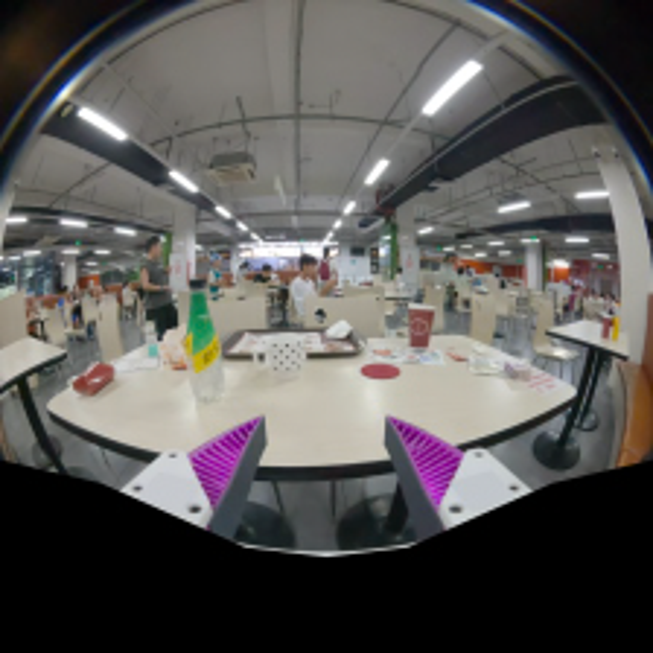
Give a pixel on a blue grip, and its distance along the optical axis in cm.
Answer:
Not in frame.
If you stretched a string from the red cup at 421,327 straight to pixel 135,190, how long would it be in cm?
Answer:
699 centimeters.
